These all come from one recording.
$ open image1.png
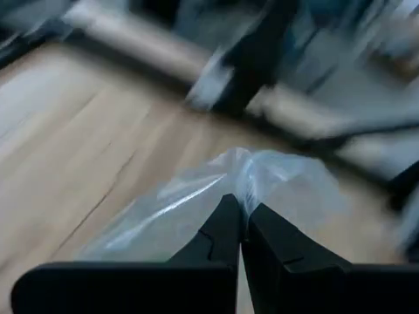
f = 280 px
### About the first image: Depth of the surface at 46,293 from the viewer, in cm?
3.5 cm.

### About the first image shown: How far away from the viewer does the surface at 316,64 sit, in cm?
224.5 cm.

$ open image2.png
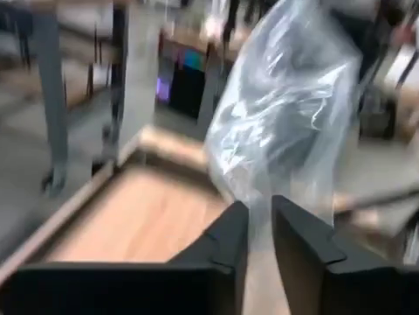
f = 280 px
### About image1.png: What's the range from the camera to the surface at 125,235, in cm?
33.8 cm.

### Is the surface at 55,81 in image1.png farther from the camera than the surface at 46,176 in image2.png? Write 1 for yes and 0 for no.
0

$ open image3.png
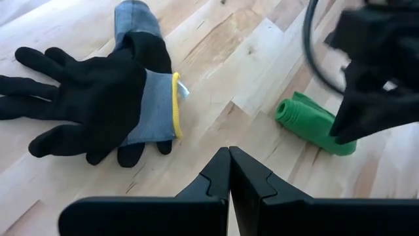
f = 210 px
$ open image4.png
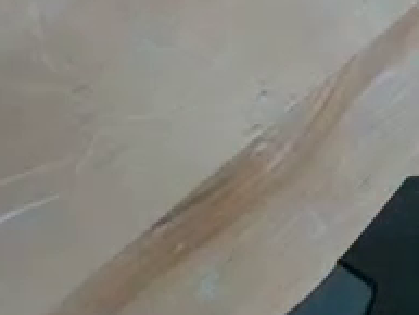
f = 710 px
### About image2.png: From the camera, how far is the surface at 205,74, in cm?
224.5 cm.

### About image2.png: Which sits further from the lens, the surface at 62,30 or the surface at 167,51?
The surface at 167,51.

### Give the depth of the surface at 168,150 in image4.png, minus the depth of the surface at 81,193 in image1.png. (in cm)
-21.2 cm.

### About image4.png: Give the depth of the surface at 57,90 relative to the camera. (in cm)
13.8 cm.

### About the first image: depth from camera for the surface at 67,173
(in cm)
36.6 cm.

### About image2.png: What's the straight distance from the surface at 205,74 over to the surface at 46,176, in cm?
129.8 cm.

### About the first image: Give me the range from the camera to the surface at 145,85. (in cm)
50.3 cm.

